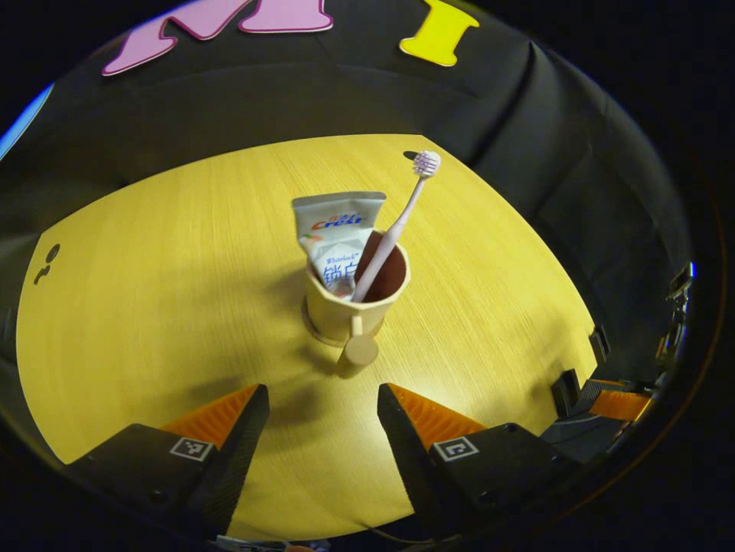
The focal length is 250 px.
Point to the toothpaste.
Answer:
(335,229)

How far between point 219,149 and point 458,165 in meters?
0.552

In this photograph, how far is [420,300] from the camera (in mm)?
297

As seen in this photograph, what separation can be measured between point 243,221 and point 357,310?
255mm

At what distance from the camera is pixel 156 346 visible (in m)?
0.191

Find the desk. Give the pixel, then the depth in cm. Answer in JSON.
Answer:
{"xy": [156, 307], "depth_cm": 21.5}

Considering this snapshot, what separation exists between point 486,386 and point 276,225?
370mm

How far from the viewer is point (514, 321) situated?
311mm

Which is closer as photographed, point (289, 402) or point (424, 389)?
point (289, 402)

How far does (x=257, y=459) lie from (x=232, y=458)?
0.177m

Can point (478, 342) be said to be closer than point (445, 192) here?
Yes

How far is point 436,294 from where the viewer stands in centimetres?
30.6

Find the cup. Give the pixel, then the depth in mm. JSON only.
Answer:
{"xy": [356, 310], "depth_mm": 159}

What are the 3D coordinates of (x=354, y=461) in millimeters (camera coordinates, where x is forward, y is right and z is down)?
(180, 0, 211)

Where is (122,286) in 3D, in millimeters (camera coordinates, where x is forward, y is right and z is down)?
(211, -334, 14)

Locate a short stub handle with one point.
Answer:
(360,348)

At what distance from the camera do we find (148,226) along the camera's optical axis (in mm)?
272

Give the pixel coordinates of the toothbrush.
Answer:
(396, 221)

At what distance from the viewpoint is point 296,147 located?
446 millimetres

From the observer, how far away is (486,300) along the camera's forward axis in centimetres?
32.0

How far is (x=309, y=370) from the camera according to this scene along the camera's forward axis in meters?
0.226

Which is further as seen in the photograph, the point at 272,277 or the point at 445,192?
the point at 445,192
